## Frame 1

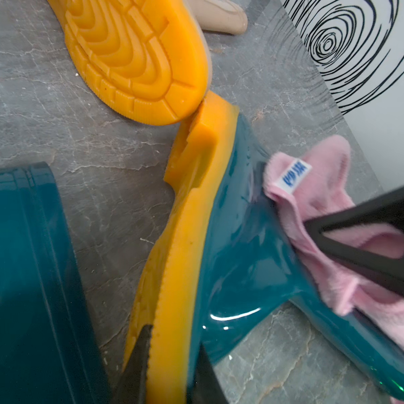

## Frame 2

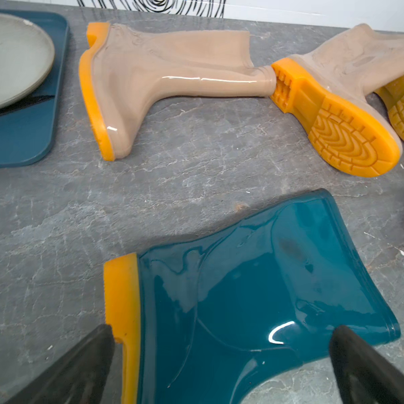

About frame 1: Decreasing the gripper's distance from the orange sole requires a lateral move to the left.
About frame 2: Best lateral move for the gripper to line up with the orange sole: right.
